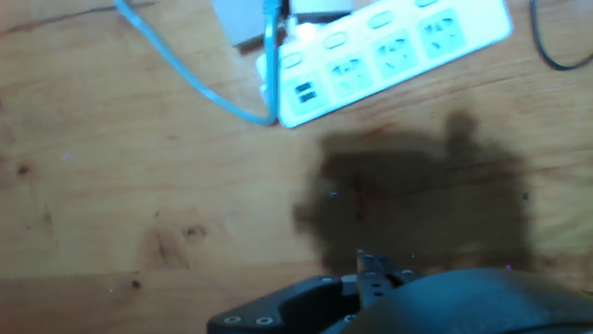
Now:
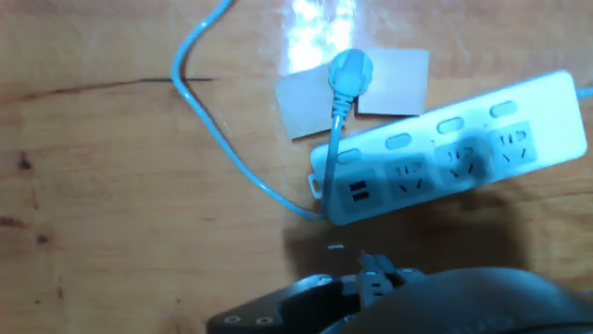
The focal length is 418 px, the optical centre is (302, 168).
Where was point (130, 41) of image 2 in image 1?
out of view
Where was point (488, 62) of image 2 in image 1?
out of view
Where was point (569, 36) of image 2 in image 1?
out of view
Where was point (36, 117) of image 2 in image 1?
out of view
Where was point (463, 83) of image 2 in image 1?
out of view
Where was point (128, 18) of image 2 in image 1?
out of view
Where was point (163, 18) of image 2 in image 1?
out of view
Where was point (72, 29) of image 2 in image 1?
out of view
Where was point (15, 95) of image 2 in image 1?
out of view
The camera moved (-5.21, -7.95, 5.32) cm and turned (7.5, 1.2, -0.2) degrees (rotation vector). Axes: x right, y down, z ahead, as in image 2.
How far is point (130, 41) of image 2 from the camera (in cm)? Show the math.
In image 1: out of view, so can't triangulate
Estimated depth ≈ 34.4 cm
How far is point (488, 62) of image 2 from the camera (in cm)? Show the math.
In image 1: out of view, so can't triangulate
Estimated depth ≈ 34.2 cm
